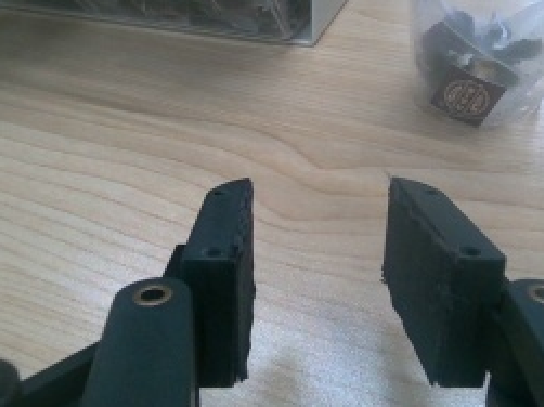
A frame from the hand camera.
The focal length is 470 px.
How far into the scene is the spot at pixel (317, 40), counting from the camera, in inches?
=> 8.8 in
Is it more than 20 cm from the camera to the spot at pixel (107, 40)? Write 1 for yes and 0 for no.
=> 1
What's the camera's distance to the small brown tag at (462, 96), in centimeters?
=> 16.4 cm
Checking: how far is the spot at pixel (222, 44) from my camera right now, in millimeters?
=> 233 mm
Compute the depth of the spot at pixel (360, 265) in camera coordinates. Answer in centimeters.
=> 13.9 cm
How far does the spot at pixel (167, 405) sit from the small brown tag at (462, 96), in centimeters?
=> 15.0 cm
